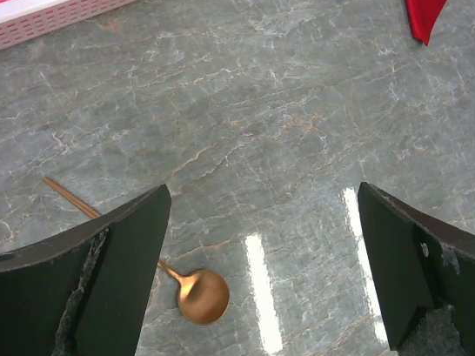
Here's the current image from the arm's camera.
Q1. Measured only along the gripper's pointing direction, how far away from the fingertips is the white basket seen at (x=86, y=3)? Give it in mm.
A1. 225

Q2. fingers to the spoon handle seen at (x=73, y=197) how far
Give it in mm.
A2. 254

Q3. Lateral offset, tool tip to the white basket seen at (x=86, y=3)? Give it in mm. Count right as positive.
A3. -165

